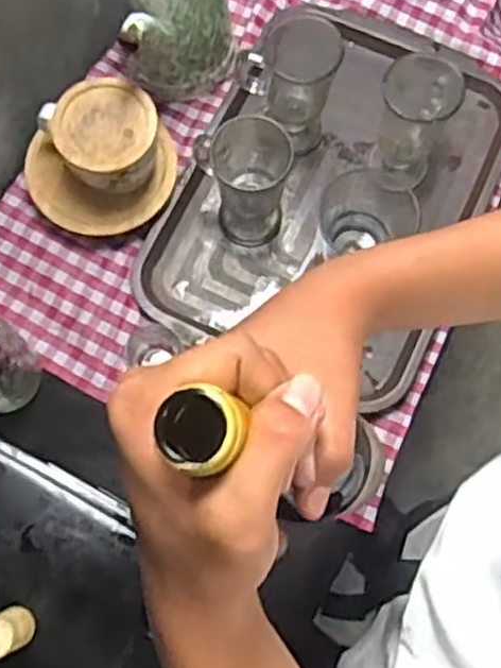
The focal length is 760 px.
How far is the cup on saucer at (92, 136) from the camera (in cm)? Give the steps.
Edge pixels: (39, 118), (158, 118)
True size ~ 12.0 cm
Size in the image = 158 - 39 = 119 px
Distance = focal length * true size / size in the image = 760 * 12.0 / 119 = 76.6 cm
